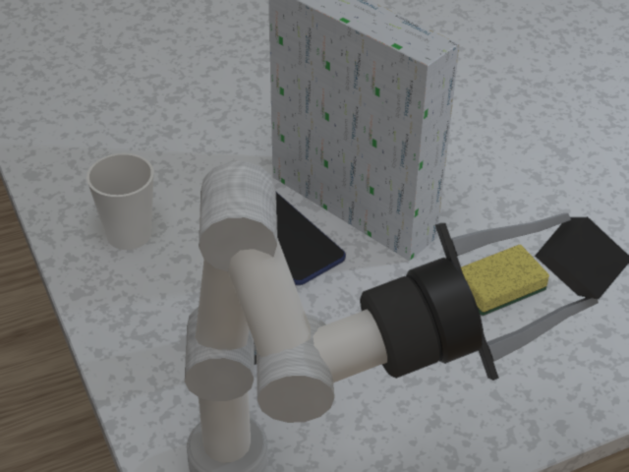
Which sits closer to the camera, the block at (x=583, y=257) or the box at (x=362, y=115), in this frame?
The block
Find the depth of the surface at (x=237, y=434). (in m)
Approx. 1.05 m
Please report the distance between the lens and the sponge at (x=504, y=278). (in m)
Approx. 1.26 m
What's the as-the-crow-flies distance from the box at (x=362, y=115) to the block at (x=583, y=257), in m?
Approx. 0.39 m
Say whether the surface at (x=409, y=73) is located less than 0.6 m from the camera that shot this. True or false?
False
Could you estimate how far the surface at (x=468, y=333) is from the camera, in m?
Approx. 0.88 m
